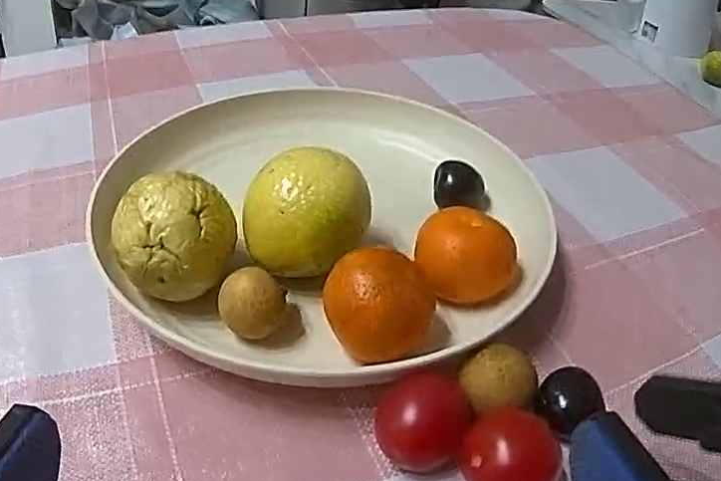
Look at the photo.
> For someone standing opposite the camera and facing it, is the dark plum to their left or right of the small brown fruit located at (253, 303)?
Left
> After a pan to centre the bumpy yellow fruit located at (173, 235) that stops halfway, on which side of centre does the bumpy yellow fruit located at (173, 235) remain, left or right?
Left
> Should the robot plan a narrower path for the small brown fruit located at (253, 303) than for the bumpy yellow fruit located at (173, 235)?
Yes
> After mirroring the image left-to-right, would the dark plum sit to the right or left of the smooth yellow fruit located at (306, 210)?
Left
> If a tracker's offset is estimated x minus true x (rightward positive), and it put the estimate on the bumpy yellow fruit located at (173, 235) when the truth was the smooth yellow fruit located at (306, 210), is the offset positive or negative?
Negative
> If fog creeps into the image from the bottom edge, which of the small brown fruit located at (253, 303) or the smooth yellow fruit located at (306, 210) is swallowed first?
The small brown fruit
